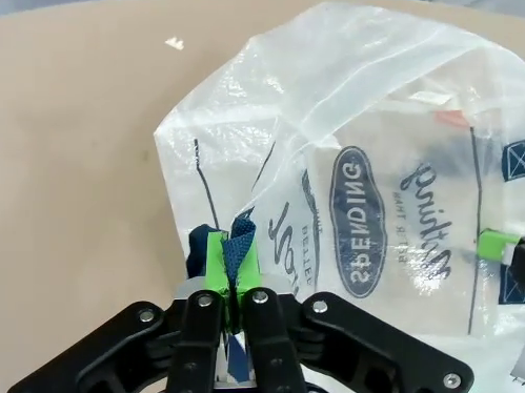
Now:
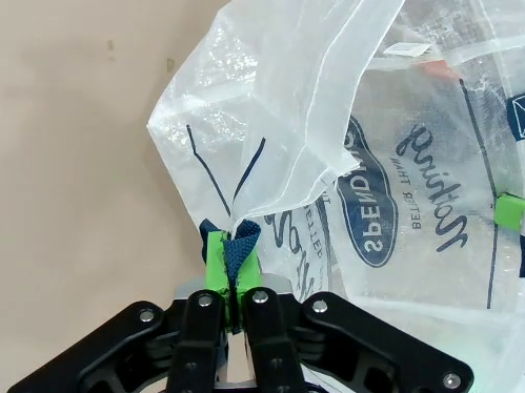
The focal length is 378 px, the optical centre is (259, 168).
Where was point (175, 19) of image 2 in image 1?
[145, 118]
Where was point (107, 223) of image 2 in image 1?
[111, 294]
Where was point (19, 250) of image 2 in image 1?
[39, 322]
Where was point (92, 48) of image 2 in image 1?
[79, 151]
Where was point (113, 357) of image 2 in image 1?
on the gripper
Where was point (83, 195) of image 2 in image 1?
[88, 273]
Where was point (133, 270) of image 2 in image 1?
hidden
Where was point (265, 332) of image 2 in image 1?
on the gripper
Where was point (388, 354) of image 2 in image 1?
on the gripper
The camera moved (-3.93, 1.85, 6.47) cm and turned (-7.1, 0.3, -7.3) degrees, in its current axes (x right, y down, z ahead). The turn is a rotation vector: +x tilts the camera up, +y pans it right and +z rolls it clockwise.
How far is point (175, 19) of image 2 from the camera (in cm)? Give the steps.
Match in image 1: (145, 118)
Lens distortion: too large to triangulate
Depth by eye ≈ 33.6 cm
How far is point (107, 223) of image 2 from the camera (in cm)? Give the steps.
Match in image 1: (111, 294)
Lens distortion: too large to triangulate
Depth by eye ≈ 34.7 cm
